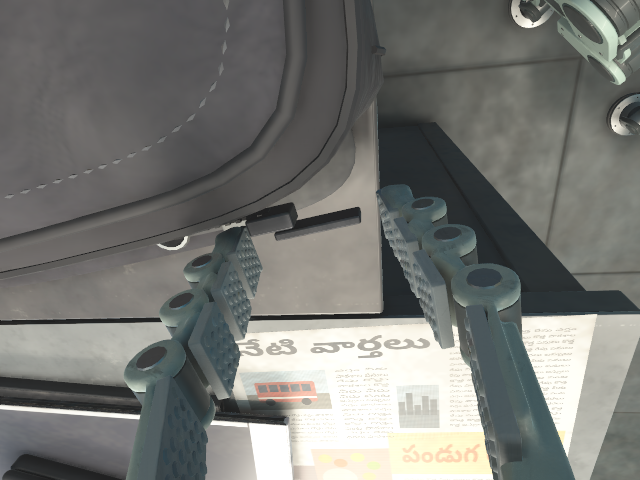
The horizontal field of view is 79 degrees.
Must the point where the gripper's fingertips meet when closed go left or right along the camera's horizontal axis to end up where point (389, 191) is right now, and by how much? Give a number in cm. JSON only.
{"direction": "right", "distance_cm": 2.8}

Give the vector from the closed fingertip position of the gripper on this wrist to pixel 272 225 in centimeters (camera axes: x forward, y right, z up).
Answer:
(-0.5, -1.7, 1.0)

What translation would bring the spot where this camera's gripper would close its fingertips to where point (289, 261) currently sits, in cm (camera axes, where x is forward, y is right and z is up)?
(11.1, -2.0, -1.0)

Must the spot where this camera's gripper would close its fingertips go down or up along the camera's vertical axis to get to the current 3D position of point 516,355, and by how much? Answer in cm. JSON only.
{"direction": "down", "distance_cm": 1.9}

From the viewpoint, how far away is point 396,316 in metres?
0.275

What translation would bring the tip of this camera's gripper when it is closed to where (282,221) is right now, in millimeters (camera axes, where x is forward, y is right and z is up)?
(-6, -13, 11)

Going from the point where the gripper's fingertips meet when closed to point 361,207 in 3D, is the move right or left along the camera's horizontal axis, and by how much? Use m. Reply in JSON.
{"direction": "right", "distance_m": 0.026}

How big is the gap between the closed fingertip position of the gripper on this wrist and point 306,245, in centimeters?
10.5

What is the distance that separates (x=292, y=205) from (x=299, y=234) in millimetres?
12

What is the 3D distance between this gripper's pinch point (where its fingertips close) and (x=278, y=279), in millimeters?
124

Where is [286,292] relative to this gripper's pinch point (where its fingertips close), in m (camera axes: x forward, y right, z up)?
(0.123, -0.023, -0.033)

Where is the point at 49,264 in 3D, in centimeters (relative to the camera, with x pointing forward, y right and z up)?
(15.6, -10.9, -1.0)

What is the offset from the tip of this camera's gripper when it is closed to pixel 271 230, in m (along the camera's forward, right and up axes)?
(-0.004, -0.017, 0.008)

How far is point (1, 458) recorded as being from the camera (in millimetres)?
368

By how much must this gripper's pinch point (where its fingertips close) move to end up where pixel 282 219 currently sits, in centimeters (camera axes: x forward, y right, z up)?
(-0.7, -1.3, 1.2)

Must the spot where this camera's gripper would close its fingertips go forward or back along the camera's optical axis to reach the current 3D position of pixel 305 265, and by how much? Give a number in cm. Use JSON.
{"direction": "forward", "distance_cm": 11.1}

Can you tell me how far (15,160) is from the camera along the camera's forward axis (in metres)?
0.105

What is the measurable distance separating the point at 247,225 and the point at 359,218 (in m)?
0.042

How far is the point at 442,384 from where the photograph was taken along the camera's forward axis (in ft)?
0.976
